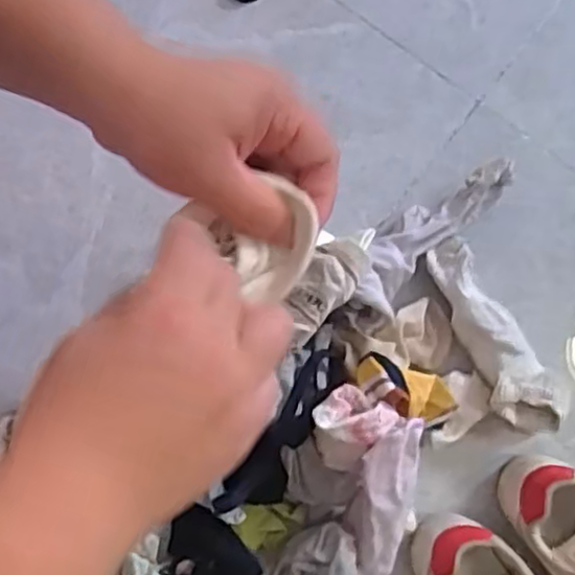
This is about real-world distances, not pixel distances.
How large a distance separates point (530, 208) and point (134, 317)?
58.2 cm

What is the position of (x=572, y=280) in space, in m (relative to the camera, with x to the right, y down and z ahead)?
(0.282, -0.012, 0.733)

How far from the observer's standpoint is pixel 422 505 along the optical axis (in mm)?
685

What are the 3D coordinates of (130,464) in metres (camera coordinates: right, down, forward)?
(-0.054, 0.058, 0.237)

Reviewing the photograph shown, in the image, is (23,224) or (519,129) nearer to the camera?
(23,224)

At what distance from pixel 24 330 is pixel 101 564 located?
0.460 meters

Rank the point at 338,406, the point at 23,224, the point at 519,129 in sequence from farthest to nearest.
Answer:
the point at 519,129 → the point at 23,224 → the point at 338,406

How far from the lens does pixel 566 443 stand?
70.9 centimetres

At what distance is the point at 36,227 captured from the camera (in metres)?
0.677

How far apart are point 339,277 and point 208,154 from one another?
302mm

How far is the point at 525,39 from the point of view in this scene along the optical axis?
771 millimetres

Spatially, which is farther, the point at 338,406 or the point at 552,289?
the point at 552,289

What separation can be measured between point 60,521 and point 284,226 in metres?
0.155

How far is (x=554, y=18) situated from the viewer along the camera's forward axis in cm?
78.3

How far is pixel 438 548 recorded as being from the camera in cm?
61.1

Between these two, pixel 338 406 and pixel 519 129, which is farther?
pixel 519 129

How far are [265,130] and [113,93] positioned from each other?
6.9 cm

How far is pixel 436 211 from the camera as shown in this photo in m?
0.704

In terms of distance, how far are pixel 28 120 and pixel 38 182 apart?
0.072 meters

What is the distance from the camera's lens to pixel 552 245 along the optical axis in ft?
2.414

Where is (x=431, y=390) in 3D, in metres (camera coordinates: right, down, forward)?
(0.127, 0.089, 0.660)

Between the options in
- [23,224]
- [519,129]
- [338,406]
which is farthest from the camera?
[519,129]

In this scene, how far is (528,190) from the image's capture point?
736 mm
